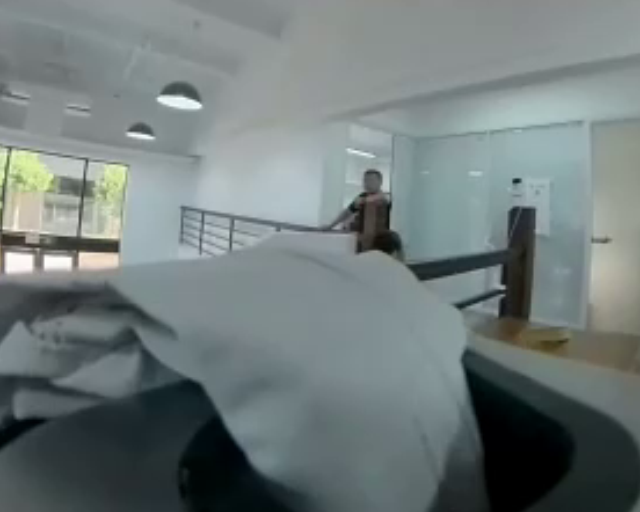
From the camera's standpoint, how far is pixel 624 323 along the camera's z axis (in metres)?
2.988

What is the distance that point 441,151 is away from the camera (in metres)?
4.465

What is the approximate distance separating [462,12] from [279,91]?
8.925 feet

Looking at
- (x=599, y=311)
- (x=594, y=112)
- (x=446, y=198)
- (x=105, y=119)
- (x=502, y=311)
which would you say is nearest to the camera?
(x=502, y=311)

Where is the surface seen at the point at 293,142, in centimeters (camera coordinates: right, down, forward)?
(-38.8, -147.9, 451.4)

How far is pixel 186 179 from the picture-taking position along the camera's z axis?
260.10 inches

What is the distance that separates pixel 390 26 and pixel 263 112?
7.763ft

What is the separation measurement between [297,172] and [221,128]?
199.7 centimetres

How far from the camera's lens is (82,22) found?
12.421ft

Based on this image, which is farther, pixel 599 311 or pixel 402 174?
pixel 402 174

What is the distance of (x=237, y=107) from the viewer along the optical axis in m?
5.126

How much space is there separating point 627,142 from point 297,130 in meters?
4.019

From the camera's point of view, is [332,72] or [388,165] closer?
[332,72]

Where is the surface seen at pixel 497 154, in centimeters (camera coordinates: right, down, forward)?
(217.9, -119.6, 380.9)

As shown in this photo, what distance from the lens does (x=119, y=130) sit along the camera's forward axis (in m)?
5.722

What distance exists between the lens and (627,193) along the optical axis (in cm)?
279.7

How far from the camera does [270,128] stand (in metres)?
4.682

